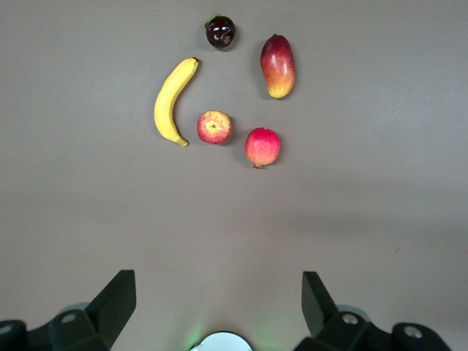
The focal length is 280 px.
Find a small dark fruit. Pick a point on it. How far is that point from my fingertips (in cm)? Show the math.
Where the fingertips would meet: pixel (218, 285), depth ≈ 16.4 cm
Small dark fruit: pixel (220, 28), depth ≈ 56.9 cm
Ahead = object depth - fingertip depth = 56.9 - 16.4 = 40.5 cm
Right of the fingertips ≈ -2.2 cm
Down from the fingertips ≈ -36.5 cm
Total distance = √(ahead² + right² + down²) = √(40.5² + (-2.2)² + (-36.5)²) = 54.6 cm
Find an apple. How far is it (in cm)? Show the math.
Position in the image: (213, 124)
Edge pixels: (197, 127), (231, 127)
Size in the image = 231 - 197 = 34 px
Physical size ≈ 7.2 cm
Depth = focal length × physical size / size in the image = 280 × 7.2 / 34 = 59.3 cm
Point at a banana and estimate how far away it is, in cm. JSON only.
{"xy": [183, 73], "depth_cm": 59.9}
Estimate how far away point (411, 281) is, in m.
0.672
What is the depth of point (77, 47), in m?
0.640
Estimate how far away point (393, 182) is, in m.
0.636
